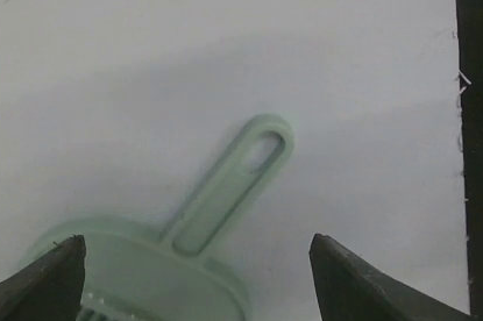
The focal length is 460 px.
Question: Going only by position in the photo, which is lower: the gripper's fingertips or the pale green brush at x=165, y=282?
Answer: the pale green brush at x=165, y=282

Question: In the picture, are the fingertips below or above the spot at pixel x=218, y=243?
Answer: above

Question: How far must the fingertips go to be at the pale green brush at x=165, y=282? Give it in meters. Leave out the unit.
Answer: 0.130

